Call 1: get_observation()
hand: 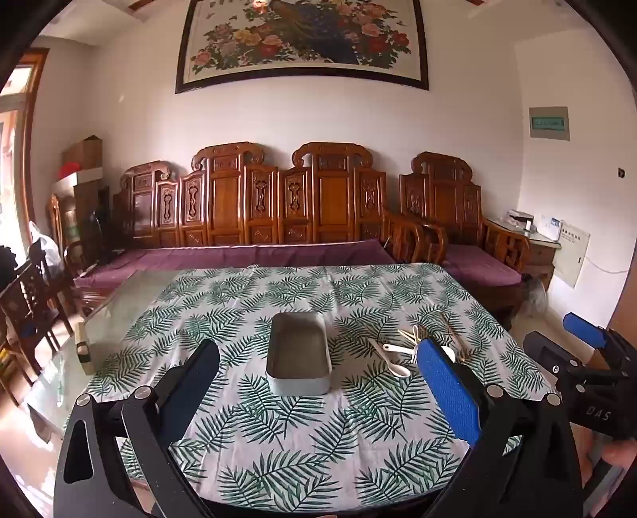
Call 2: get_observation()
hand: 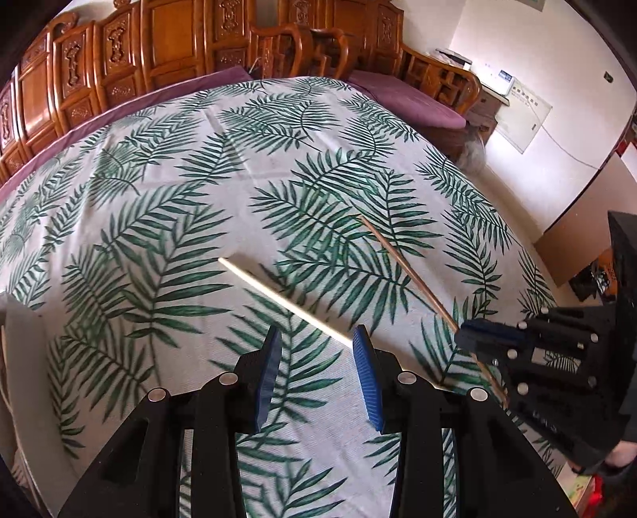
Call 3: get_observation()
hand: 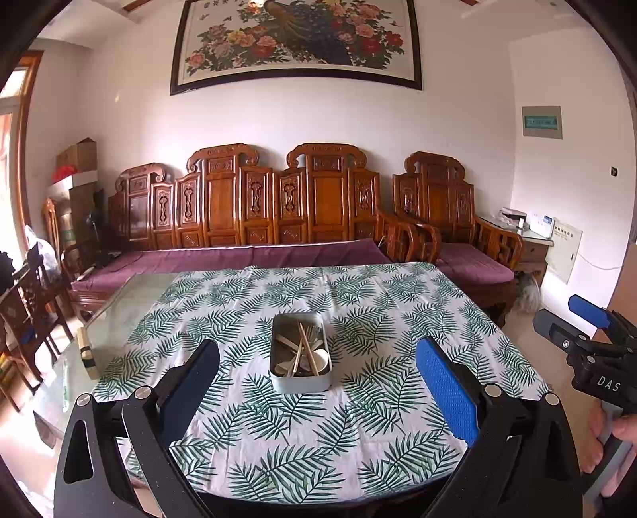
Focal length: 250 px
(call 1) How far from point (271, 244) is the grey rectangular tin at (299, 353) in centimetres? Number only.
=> 109.1
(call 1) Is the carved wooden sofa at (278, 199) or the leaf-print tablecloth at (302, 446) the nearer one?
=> leaf-print tablecloth
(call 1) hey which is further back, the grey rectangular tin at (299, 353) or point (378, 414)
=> grey rectangular tin at (299, 353)
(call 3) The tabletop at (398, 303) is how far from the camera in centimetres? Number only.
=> 73.9
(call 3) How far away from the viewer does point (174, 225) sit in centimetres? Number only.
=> 148.8
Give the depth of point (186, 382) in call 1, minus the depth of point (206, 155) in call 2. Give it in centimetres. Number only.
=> -15.5
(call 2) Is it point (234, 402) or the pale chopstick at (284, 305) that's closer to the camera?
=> point (234, 402)
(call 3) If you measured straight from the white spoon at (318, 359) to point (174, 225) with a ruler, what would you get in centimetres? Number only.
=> 150.0
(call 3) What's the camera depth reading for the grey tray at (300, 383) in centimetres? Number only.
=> 42.8
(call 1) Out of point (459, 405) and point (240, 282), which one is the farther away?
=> point (240, 282)
